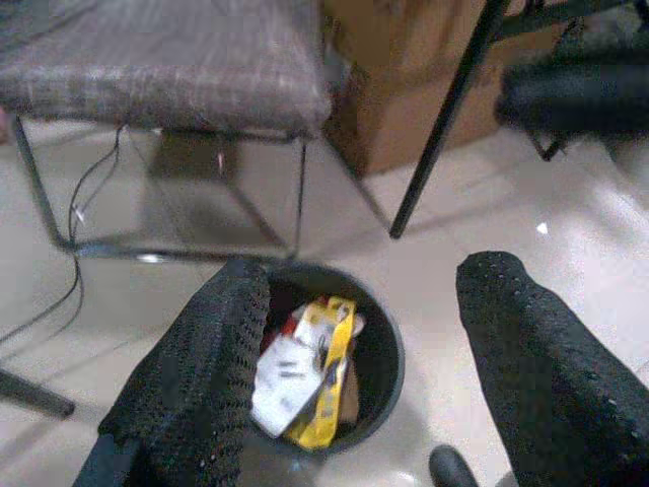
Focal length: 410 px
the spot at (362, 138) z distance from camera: 96.6 cm
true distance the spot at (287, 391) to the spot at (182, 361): 54.5 cm
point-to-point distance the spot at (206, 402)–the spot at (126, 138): 103.6 cm
